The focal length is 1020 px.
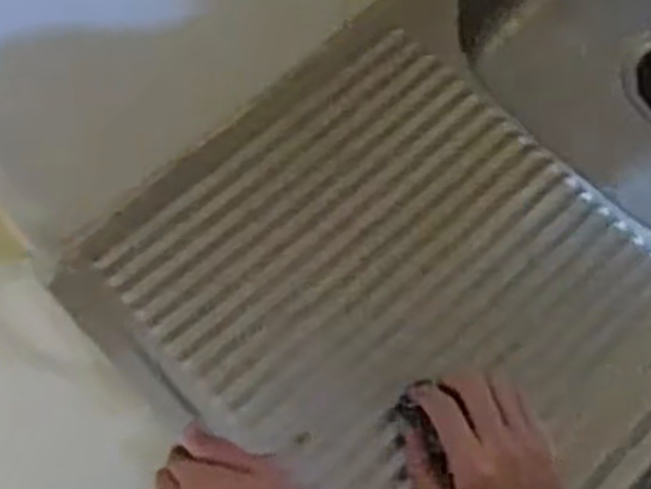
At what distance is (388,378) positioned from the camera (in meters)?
0.732

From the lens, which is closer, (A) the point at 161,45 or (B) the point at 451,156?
(A) the point at 161,45

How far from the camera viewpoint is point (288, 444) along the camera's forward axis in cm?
71.3

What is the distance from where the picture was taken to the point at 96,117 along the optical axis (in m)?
0.679

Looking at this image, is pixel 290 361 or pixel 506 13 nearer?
pixel 290 361

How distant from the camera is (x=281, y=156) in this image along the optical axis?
0.793m

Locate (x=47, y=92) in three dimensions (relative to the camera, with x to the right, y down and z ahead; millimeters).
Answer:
(-164, -90, 626)

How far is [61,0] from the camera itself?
2.160 ft

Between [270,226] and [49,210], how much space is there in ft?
0.523

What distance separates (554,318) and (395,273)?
0.401 feet

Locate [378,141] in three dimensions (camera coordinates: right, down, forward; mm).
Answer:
(41, -81, 797)

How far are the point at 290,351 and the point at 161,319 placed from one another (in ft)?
0.300

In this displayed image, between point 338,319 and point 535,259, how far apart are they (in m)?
0.153

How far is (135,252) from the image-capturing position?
0.772 meters

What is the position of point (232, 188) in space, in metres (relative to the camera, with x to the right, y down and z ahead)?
(-0.069, -0.043, 0.784)

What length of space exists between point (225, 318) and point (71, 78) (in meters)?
0.202

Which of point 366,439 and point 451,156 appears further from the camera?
point 451,156

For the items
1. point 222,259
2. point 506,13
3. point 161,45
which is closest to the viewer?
point 161,45

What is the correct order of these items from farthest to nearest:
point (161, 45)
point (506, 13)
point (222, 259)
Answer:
point (506, 13) → point (222, 259) → point (161, 45)

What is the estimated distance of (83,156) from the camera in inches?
27.24

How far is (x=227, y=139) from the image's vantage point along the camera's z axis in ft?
2.577

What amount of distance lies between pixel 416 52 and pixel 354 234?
155mm

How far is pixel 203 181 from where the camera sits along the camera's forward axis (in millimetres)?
780
